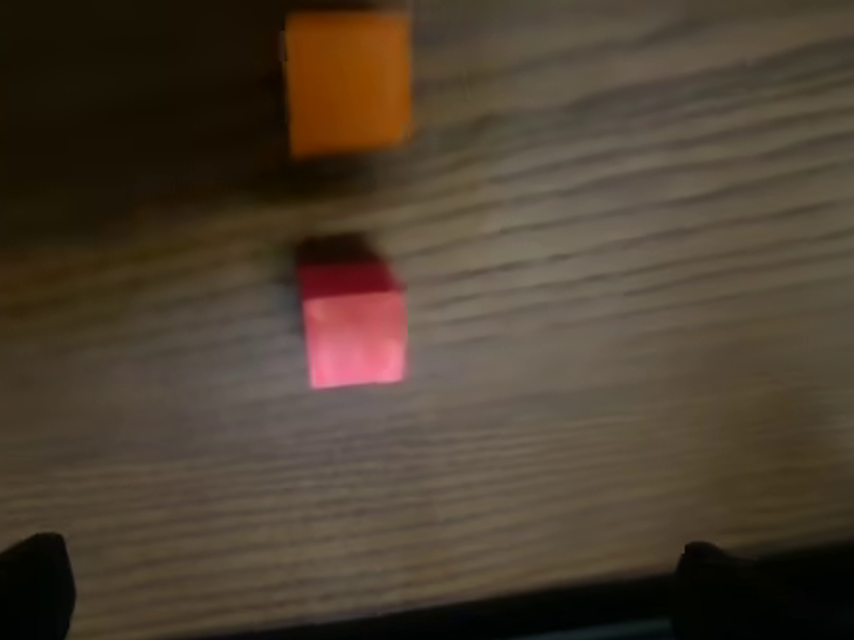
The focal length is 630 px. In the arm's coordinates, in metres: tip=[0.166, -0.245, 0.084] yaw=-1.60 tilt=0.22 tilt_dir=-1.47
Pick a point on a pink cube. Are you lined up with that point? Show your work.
Pink cube: pixel (352, 331)
Where the gripper would land: (322, 377)
Offset right in the picture ≈ 0.008 m
Offset up in the picture ≈ 0.012 m
Picture right, in the arm's axes = (cos(yaw), sin(yaw)) = (cos(-1.60), sin(-1.60)) = (-0.029, -1.000)
Picture up, in the arm's axes = (-sin(yaw), cos(yaw)) = (1.000, -0.029)
Move = offset right × picture right + offset up × picture up = 0.008 × (-0.029, -1.000) + 0.012 × (1.000, -0.029) = (0.012, -0.008) m
New position = tip + move = (0.166, -0.245) + (0.012, -0.008) = (0.178, -0.253) m
Length of the move = √(0.012² + (-0.008)²) = 0.014 m
Lined up (within 0.02 m)? 0.014 < 0.02, so yes
